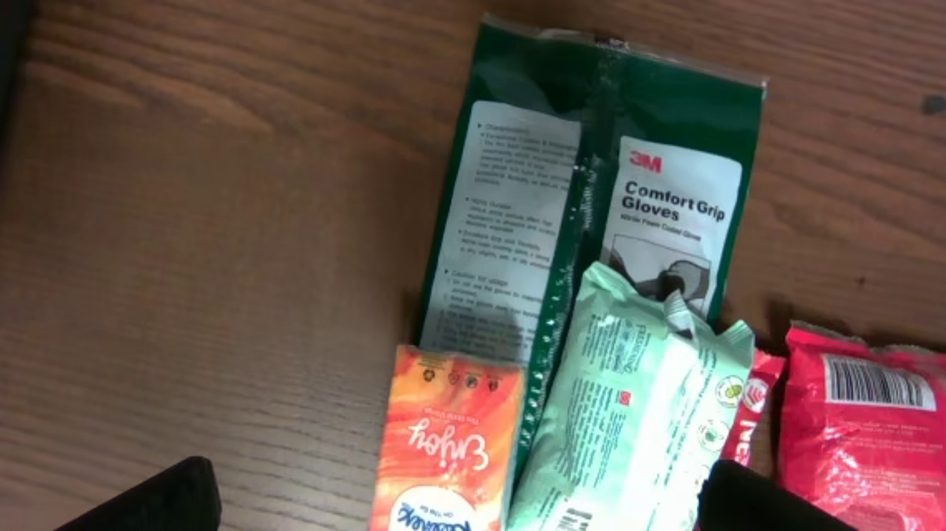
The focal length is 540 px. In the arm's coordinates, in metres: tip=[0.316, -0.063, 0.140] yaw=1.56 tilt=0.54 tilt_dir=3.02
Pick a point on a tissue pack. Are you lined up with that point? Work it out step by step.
Tissue pack: pixel (450, 448)
Going straight down, the gripper lands at: (432, 410)
Error right in the image: about 0.007 m
Error up in the image: about -0.013 m
Image right, in the arm's axes = (cos(yaw), sin(yaw)) = (cos(1.56), sin(1.56)) = (0.011, 1.000)
Image up, in the arm's axes = (-sin(yaw), cos(yaw)) = (-1.000, 0.011)
Move = error right * image right + error up * image up = 0.007 * (0.011, 1.000) + (-0.013) * (-1.000, 0.011) = (0.013, 0.007) m
New position = tip + move = (0.316, -0.063) + (0.013, 0.007) = (0.329, -0.056) m
Distance to move = sqrt(0.013^2 + 0.007^2) = 0.015 m
Lined up (within 0.02 m)? 0.015 < 0.02, so yes
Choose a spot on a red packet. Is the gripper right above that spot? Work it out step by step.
Red packet: pixel (882, 433)
Going straight down, the gripper lands at: (432, 410)
Error right in the image: about 0.182 m
Error up in the image: about -0.008 m
Image right, in the arm's axes = (cos(yaw), sin(yaw)) = (cos(1.56), sin(1.56)) = (0.011, 1.000)
Image up, in the arm's axes = (-sin(yaw), cos(yaw)) = (-1.000, 0.011)
Move = error right * image right + error up * image up = 0.182 * (0.011, 1.000) + (-0.008) * (-1.000, 0.011) = (0.010, 0.182) m
New position = tip + move = (0.316, -0.063) + (0.010, 0.182) = (0.326, 0.119) m
Distance to move = sqrt(0.010^2 + 0.182^2) = 0.182 m
Lined up (within 0.02 m)? 0.182 >= 0.02, so no
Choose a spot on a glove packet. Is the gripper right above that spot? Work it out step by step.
Glove packet: pixel (601, 183)
Going straight down, the gripper lands at: (432, 410)
Error right in the image: about 0.075 m
Error up in the image: about 0.099 m
Image right, in the arm's axes = (cos(yaw), sin(yaw)) = (cos(1.56), sin(1.56)) = (0.011, 1.000)
Image up, in the arm's axes = (-sin(yaw), cos(yaw)) = (-1.000, 0.011)
Move = error right * image right + error up * image up = 0.075 * (0.011, 1.000) + 0.099 * (-1.000, 0.011) = (-0.098, 0.076) m
New position = tip + move = (0.316, -0.063) + (-0.098, 0.076) = (0.218, 0.013) m
Distance to move = sqrt((-0.098)^2 + 0.076^2) = 0.124 m
Lined up (within 0.02 m)? 0.124 >= 0.02, so no
